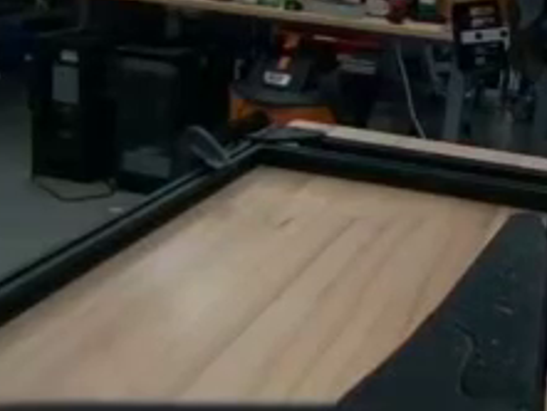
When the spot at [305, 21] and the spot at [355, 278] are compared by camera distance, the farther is the spot at [305, 21].
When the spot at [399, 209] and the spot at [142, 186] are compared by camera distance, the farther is the spot at [142, 186].
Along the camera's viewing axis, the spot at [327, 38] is 3.1 meters out.
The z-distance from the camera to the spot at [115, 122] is 3.3 meters.
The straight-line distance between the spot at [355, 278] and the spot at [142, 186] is 2.7 meters.
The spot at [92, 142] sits 3.3 meters from the camera.
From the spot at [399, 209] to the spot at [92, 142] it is 2.6 meters.
